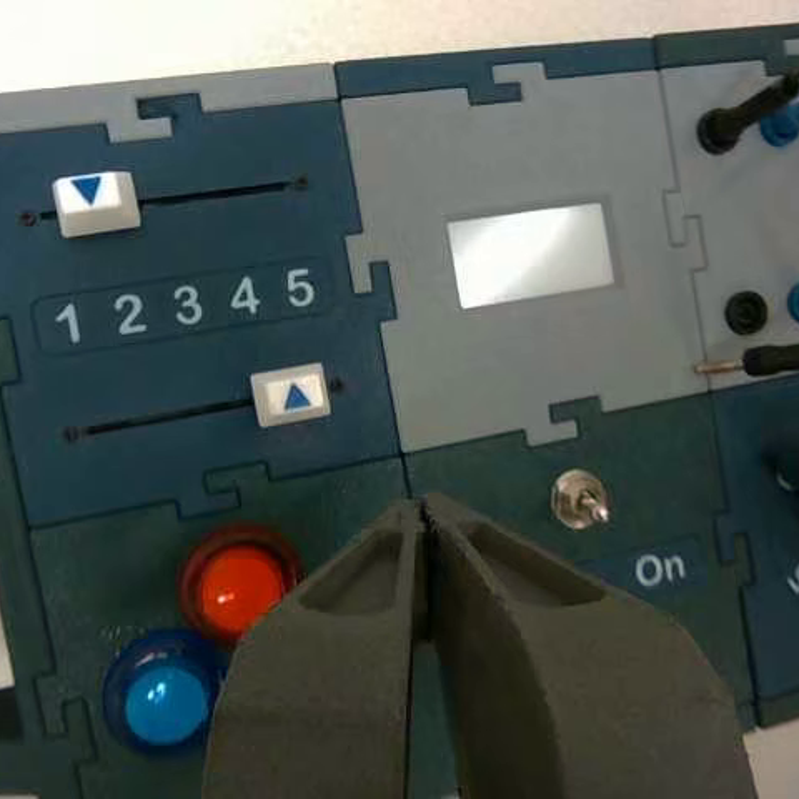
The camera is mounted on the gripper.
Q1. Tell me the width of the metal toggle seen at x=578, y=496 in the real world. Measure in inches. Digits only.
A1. 0.7

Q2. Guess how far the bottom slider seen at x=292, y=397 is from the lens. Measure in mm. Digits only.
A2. 179

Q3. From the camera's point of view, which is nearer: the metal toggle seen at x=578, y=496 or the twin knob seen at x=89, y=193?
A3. twin knob

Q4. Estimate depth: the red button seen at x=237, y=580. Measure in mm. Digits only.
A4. 183

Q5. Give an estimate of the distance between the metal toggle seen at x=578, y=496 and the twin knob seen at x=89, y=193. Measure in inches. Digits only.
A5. 6.0

